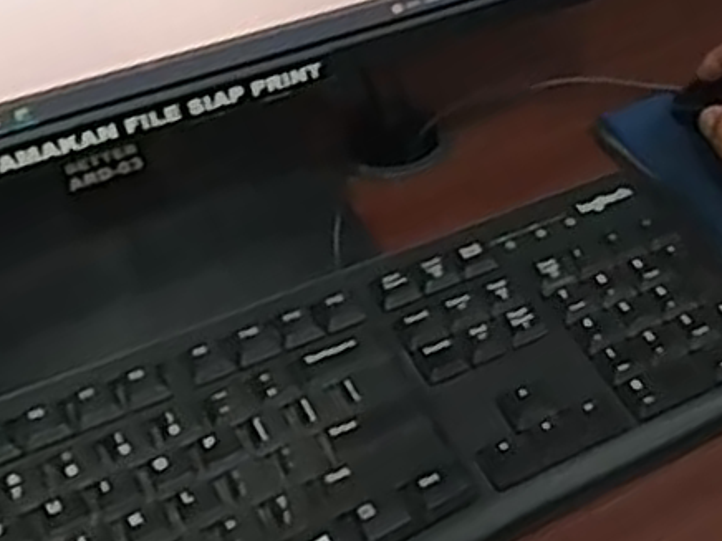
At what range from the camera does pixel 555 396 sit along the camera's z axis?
43.9cm

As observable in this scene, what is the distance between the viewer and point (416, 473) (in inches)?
16.56

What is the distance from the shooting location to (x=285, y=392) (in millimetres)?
455

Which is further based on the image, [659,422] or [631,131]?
[631,131]

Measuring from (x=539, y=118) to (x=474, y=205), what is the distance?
87 mm

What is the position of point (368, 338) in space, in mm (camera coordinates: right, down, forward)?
(4, 28, 472)

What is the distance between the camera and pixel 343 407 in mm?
447

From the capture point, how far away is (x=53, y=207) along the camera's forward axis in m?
0.55

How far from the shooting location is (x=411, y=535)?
16.07 inches

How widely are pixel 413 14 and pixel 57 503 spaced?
26.0 cm

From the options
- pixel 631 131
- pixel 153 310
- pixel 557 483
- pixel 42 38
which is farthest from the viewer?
pixel 631 131

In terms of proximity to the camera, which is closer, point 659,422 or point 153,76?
point 659,422

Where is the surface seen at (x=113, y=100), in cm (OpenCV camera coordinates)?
(-9.9, -7.1, 48.6)

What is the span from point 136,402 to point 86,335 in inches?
2.71

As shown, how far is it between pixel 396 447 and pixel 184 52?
0.19 m

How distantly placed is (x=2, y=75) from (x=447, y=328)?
0.20 meters

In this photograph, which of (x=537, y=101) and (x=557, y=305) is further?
(x=537, y=101)

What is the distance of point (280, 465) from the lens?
0.43 metres

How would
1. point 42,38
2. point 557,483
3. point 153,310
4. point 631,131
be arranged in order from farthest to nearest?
point 631,131 > point 153,310 > point 42,38 > point 557,483

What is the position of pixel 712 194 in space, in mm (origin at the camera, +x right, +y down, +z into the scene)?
(177, -38, 541)

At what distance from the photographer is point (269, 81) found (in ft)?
1.68

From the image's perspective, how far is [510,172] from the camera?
0.58 metres
